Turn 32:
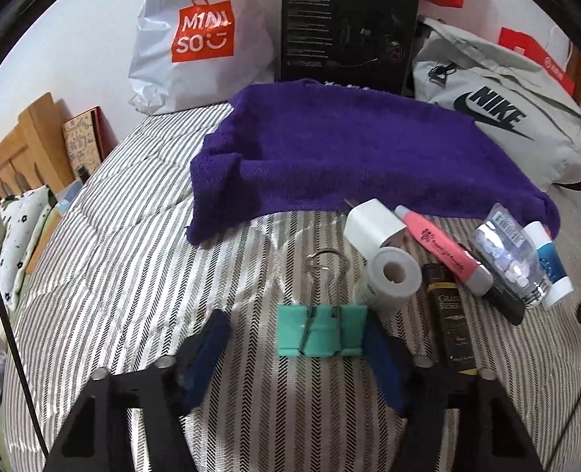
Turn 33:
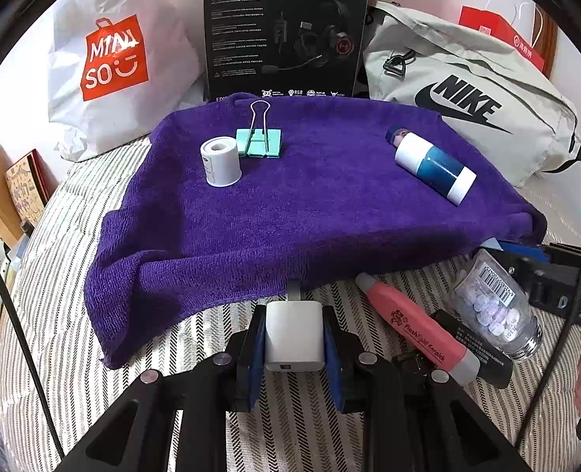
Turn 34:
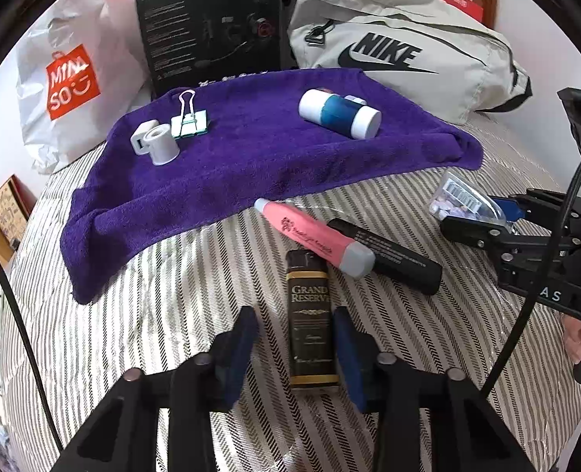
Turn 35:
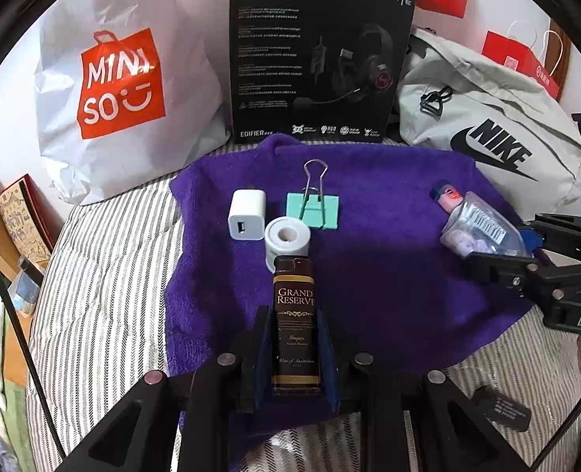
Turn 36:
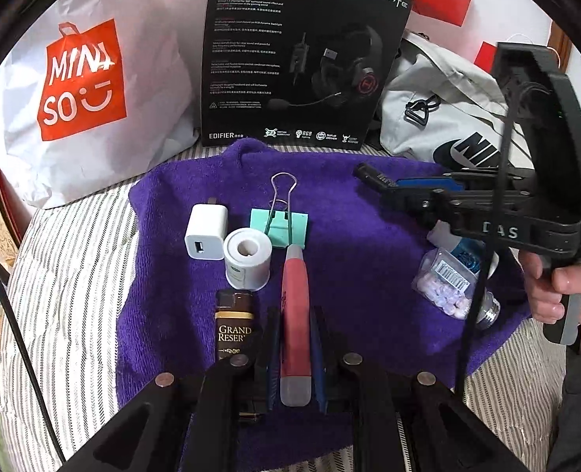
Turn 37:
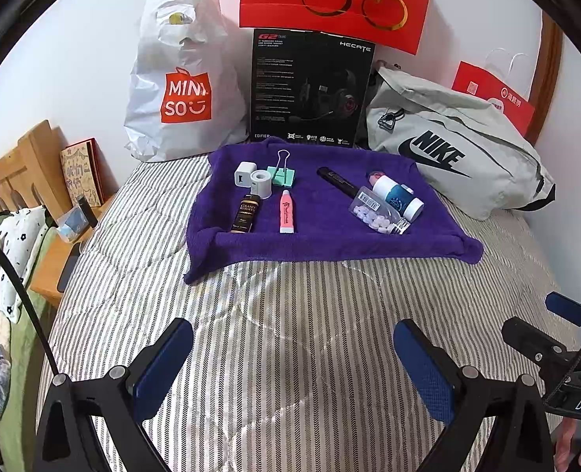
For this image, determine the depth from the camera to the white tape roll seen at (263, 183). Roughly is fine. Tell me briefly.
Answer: Maybe 313 millimeters.
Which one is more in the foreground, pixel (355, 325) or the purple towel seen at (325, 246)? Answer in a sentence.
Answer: Pixel (355, 325) is closest.
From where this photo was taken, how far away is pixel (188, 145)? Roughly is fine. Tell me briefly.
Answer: Close to 380 millimeters.
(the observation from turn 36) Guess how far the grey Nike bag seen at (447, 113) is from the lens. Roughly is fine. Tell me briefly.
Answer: Around 238 millimeters.
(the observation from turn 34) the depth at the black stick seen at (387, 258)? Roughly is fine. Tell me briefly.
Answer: Maybe 132 millimeters.
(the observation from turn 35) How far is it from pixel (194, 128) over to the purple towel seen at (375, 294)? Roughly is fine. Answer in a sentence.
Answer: My estimate is 231 millimeters.
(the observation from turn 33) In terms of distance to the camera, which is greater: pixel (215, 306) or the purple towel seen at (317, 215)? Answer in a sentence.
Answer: It would be the purple towel seen at (317, 215).
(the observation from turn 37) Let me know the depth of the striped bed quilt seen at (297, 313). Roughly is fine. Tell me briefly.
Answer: Close to 226 millimeters.
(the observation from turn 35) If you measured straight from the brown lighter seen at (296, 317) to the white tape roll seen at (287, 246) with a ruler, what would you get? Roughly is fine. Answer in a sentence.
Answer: I'd say 47 millimeters.
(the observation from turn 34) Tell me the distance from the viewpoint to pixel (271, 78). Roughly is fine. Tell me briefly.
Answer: 272 millimeters or so.
